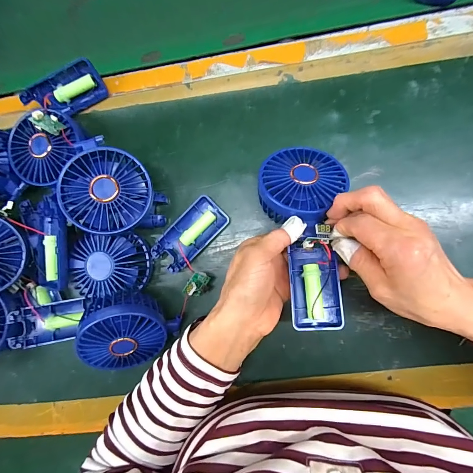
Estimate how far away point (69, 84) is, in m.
0.336
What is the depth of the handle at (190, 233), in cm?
34.1
